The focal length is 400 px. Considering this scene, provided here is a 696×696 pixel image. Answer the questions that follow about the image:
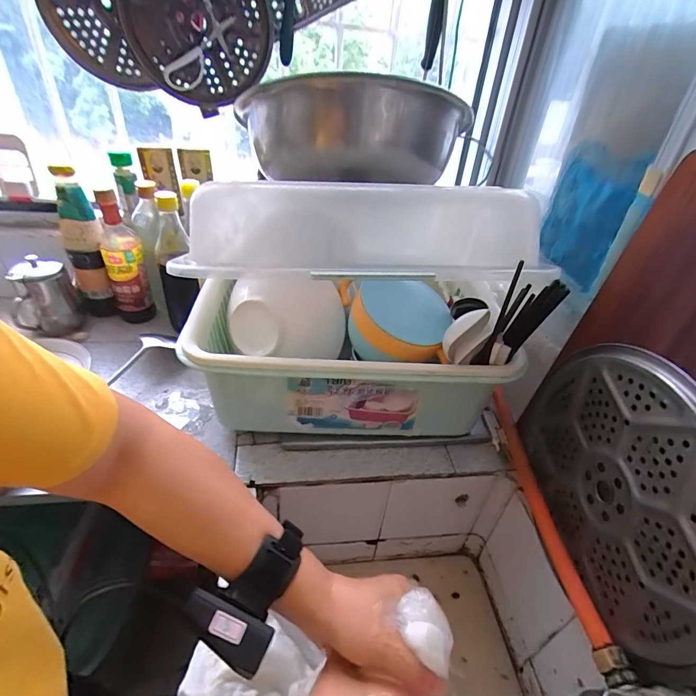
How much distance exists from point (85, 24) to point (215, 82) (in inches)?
6.97

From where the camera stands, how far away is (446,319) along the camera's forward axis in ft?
1.77

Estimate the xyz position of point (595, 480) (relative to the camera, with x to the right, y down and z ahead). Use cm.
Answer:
(25.0, 13.3, 40.3)

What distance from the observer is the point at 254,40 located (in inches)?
23.67

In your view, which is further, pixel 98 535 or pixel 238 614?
pixel 98 535

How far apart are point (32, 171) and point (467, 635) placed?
1044 mm

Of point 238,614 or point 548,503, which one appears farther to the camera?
point 548,503

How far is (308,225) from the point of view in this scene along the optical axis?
0.54 meters

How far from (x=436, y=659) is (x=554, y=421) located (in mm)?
290

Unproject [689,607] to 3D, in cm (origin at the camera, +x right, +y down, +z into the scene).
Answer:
(25.9, 19.6, 30.3)

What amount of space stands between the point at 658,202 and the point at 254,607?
1.558ft

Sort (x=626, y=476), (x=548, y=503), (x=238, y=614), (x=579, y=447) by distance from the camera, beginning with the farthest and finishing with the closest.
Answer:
(x=548, y=503)
(x=579, y=447)
(x=626, y=476)
(x=238, y=614)

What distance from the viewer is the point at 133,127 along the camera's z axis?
0.72m

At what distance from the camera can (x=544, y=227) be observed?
0.59 meters

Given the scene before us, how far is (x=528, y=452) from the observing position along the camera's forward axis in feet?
1.70

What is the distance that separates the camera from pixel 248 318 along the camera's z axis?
0.52 meters

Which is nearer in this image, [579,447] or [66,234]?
[579,447]

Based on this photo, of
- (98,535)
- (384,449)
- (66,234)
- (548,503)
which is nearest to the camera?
(548,503)

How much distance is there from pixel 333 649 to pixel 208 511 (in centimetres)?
14.9

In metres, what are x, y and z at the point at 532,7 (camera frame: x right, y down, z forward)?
(0.281, -0.518, 0.606)

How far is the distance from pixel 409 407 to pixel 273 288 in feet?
0.85

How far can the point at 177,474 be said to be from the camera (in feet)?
1.04

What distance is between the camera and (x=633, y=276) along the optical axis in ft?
1.21
